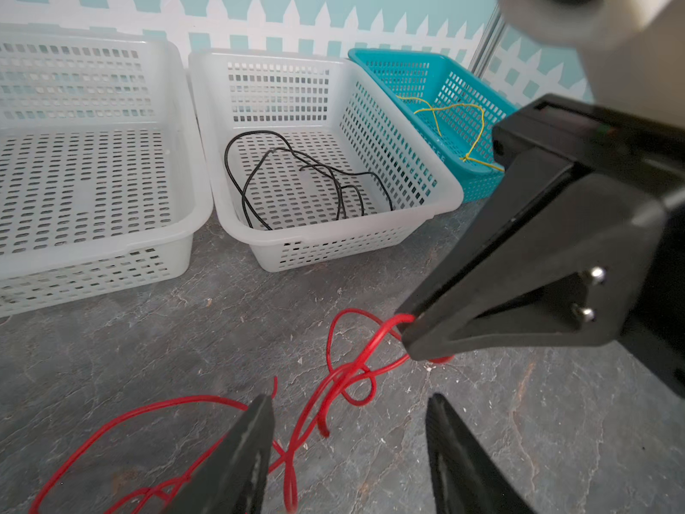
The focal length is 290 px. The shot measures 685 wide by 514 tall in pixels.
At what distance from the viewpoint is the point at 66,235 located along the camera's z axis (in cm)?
30.7

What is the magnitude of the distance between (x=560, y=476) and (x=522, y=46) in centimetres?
80.3

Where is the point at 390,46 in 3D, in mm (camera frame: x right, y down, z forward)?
(105, -427, 609)

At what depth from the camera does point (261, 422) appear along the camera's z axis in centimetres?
8.3

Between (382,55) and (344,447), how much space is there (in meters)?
0.612

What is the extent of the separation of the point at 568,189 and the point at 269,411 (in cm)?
11.3

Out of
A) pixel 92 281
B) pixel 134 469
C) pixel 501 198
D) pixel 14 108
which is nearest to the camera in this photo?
pixel 501 198

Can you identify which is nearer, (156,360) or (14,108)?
(156,360)

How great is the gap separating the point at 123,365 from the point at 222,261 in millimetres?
126

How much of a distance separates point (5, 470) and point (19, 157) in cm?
32.9

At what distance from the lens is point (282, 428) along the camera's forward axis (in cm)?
25.0

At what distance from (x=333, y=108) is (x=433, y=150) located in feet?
0.793

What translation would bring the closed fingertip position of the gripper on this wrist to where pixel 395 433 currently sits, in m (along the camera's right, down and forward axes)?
(0.047, 0.102, 0.168)

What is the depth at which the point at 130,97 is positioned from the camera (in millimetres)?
408

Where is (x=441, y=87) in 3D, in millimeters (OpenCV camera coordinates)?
(227, -364, 645)

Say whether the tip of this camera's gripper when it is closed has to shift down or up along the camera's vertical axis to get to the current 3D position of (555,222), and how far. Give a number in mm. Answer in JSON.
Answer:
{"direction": "up", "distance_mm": 58}

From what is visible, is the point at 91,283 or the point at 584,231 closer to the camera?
the point at 584,231

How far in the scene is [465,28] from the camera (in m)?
0.665

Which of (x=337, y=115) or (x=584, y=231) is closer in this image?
(x=584, y=231)

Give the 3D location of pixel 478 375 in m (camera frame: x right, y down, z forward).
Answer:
(0.148, 0.120, 0.313)

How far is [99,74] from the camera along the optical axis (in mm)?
381

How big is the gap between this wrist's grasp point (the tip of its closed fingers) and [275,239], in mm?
158

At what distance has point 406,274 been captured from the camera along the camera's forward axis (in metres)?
0.377

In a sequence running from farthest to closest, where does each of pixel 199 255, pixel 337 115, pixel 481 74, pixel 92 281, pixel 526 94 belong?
1. pixel 481 74
2. pixel 526 94
3. pixel 337 115
4. pixel 199 255
5. pixel 92 281

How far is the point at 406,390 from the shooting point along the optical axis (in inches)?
11.36

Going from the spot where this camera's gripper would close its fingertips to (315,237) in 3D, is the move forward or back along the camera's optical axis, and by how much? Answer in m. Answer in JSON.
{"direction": "forward", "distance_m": 0.144}

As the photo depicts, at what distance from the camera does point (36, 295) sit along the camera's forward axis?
23.5cm
